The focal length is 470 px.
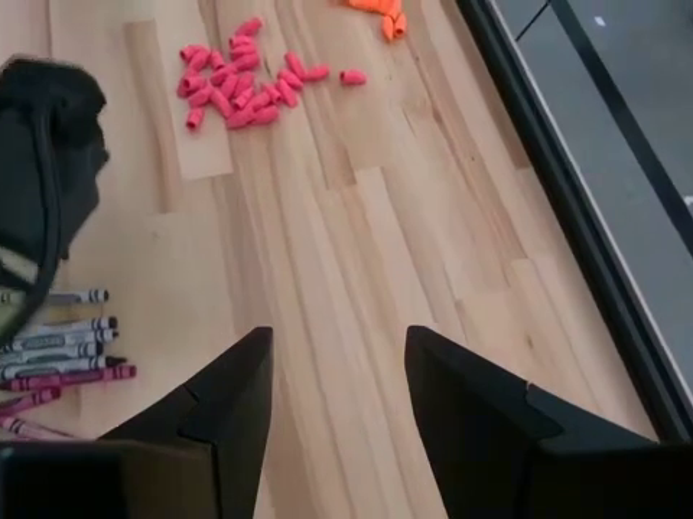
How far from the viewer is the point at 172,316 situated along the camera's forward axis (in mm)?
324

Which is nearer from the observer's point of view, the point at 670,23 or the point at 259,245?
the point at 259,245

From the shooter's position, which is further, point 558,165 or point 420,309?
point 558,165

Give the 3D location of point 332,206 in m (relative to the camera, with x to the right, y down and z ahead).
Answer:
(-0.012, -0.042, 0.377)

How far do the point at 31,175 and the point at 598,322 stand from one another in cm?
38.9

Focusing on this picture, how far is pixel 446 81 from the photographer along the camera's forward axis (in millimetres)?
443

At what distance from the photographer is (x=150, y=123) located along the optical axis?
37.7 cm

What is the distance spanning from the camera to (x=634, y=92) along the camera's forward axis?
166.2cm

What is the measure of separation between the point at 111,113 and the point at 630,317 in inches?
17.25

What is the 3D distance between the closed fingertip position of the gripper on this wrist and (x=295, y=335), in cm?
23.1

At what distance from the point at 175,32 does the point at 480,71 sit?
0.285 meters

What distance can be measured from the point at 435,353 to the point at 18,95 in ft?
0.828

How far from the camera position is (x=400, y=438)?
12.66 inches

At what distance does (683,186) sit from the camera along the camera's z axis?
154.8 cm

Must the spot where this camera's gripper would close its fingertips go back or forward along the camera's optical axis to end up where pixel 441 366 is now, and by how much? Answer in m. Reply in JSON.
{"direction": "back", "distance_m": 0.022}

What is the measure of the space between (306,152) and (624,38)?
1.834m

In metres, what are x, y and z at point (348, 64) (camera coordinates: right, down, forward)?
(0.001, -0.179, 0.432)

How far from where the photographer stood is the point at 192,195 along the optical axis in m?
0.360

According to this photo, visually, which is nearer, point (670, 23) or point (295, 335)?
point (295, 335)

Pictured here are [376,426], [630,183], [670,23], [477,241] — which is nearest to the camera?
[376,426]

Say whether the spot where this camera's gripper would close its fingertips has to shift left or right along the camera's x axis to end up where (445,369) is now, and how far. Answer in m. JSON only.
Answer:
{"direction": "right", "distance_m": 0.018}

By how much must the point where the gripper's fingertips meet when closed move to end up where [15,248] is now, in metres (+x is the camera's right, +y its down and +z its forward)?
(-0.144, -0.024, 0.081)

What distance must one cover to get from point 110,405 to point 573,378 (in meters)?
0.328

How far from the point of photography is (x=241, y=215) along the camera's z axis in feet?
1.185

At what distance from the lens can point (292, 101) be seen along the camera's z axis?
0.402 metres

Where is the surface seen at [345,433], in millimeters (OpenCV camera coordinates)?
(-1, 117, 317)

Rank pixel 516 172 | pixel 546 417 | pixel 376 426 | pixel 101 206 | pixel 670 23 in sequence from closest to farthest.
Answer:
pixel 546 417 → pixel 376 426 → pixel 101 206 → pixel 516 172 → pixel 670 23
